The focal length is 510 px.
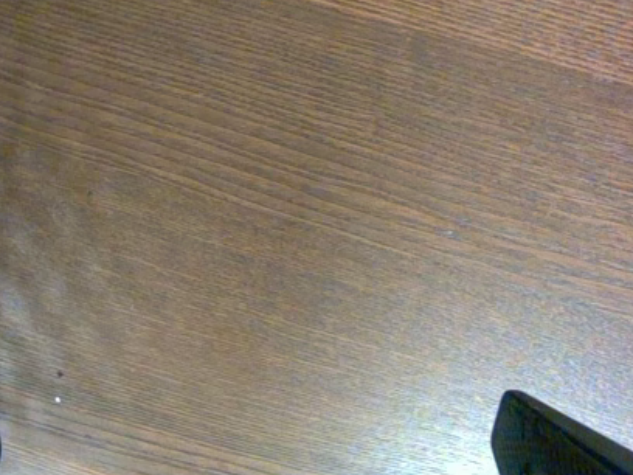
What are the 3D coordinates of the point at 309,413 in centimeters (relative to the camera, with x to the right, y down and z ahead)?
(-0.4, 9.8, 28.0)

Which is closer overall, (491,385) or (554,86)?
(554,86)

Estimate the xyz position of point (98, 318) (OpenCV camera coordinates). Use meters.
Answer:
(-0.121, 0.045, 0.267)

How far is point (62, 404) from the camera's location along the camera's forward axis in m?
0.274

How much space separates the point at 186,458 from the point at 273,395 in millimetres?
65

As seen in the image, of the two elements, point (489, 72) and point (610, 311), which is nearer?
point (489, 72)

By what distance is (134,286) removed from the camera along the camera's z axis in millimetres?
264

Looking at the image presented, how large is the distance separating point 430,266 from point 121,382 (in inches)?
7.13

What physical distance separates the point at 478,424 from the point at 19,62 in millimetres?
311

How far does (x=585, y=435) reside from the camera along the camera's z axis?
8.1cm

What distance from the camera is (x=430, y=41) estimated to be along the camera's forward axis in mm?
251

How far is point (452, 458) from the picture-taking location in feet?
0.943

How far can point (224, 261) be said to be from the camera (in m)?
0.264

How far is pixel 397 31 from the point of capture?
25.0cm

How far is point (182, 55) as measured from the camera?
24.7 centimetres

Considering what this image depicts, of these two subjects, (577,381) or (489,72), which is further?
(577,381)

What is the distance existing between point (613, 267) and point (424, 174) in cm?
10.7

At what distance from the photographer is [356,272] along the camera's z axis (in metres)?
0.268

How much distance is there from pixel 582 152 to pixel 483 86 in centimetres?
5.9

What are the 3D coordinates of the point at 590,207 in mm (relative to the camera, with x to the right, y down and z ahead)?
(134, -15, 268)

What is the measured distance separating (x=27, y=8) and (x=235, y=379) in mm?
223
